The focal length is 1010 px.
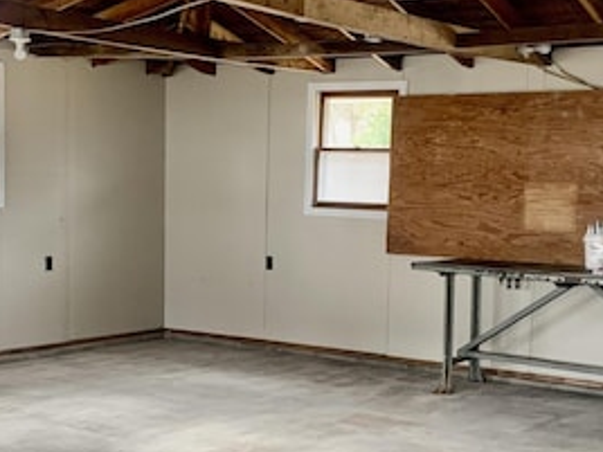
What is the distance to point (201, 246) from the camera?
9.88m

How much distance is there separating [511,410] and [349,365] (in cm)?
202

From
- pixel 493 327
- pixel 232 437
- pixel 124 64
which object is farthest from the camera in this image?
pixel 124 64

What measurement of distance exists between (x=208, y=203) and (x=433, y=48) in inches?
145

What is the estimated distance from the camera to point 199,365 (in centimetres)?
852

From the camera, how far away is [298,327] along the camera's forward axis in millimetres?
9271

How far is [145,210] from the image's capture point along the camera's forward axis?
32.4 feet

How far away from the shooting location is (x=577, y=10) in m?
7.38

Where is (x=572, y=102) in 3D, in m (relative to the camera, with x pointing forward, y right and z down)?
(7.38, 1.99, -0.91)

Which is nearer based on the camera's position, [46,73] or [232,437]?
[232,437]

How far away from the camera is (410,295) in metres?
8.54

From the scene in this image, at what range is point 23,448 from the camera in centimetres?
570

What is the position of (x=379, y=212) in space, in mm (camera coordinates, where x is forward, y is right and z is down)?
(8703, 675, -113)

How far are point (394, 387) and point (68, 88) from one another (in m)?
3.95

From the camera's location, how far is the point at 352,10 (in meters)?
5.87

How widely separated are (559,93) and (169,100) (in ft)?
13.4

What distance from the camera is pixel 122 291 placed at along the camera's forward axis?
9.69 m

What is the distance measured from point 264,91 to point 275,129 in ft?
1.22

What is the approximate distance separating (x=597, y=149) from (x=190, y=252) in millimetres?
4298

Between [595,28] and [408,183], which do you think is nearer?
[595,28]

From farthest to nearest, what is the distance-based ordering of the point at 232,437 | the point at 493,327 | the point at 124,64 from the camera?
the point at 124,64 → the point at 493,327 → the point at 232,437

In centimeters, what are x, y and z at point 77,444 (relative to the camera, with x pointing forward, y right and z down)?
(582, -129, 126)

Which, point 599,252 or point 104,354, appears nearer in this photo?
point 599,252
